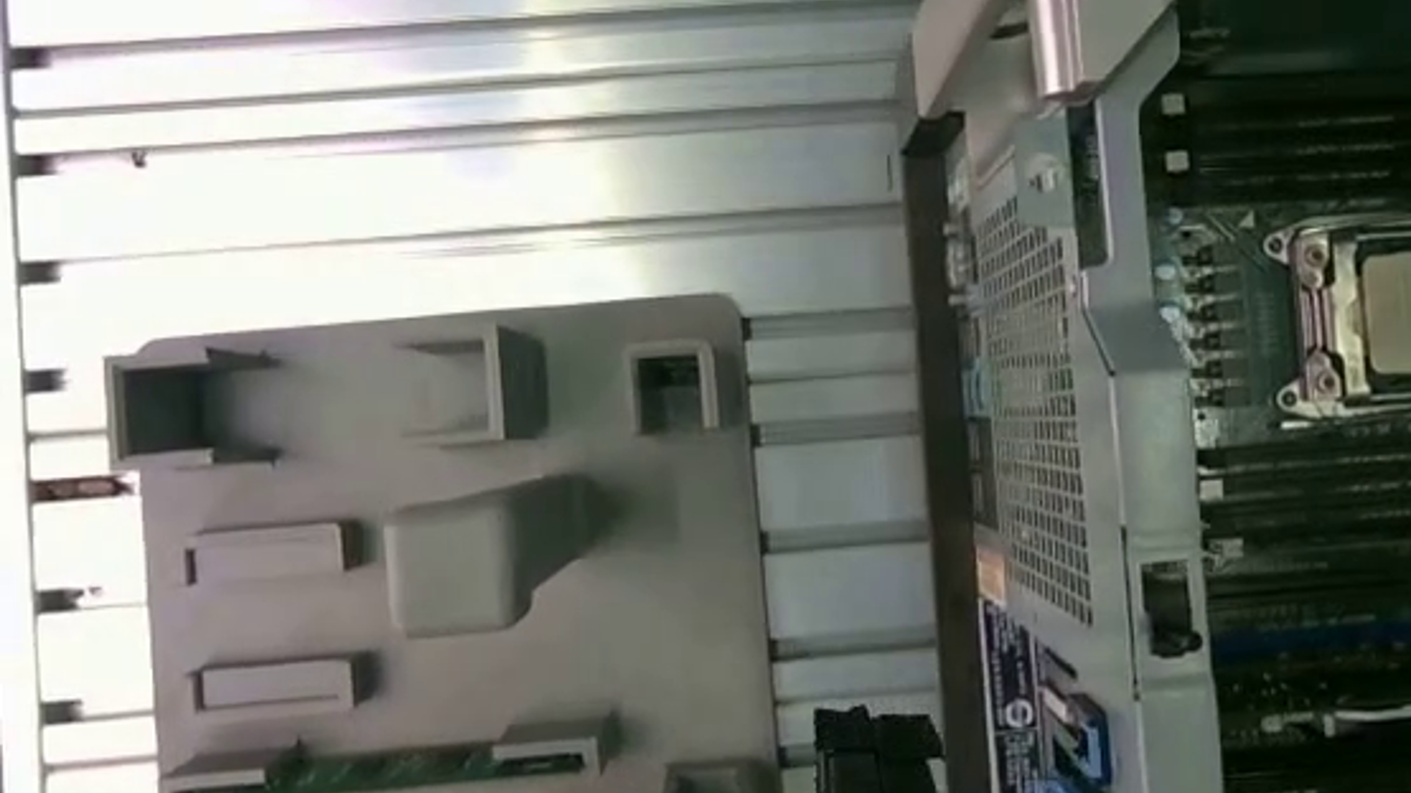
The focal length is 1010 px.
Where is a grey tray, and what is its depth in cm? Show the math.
Pixel: (690, 590)
Opposite edges: (151, 637), (761, 584)
Apparent size = sqrt((761 - 151)**2 + (637 - 584)**2) = 612 px
Real size ~ 21.7 cm
Distance from the camera = focal length * real size / apparent size = 1010 * 21.7 / 612 = 35.8 cm
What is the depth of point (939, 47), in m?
0.287
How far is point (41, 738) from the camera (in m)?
0.359
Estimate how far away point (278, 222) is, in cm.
36.9
